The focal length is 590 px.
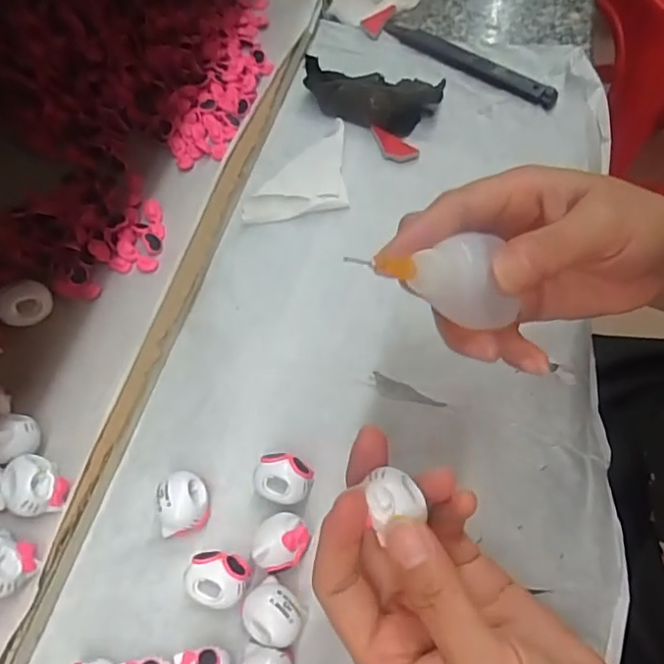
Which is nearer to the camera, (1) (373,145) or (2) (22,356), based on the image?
(2) (22,356)

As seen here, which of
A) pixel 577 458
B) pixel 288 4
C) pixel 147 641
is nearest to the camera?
pixel 147 641

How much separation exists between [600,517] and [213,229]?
25.5cm

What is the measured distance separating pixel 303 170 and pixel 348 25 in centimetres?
15.4

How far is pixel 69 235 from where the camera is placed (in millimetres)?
325

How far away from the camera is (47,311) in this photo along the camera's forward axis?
30.6 cm

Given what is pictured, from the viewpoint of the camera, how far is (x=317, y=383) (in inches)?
11.75

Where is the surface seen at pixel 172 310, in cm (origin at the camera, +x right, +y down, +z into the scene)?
(-8.1, -1.1, 31.3)

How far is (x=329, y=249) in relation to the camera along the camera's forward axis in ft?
1.142

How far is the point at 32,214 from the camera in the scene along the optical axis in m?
0.331

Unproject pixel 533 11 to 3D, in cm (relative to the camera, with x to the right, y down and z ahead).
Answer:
(16.3, -25.8, 47.1)

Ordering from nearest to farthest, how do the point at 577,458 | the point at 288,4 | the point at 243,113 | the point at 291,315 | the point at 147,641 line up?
the point at 147,641 → the point at 577,458 → the point at 291,315 → the point at 243,113 → the point at 288,4

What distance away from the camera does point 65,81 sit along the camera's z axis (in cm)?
38.2

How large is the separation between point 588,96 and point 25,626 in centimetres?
44.1

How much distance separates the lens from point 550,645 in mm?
194

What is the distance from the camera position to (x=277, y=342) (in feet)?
1.028

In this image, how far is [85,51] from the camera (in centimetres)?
39.0

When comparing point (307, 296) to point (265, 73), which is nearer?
point (307, 296)

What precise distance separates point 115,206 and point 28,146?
7.5 cm

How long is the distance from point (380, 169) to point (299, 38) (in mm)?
128

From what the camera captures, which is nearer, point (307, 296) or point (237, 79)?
point (307, 296)

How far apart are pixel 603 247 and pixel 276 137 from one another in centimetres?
23.9

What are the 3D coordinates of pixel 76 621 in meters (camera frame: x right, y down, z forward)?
(-0.105, 0.120, 0.250)
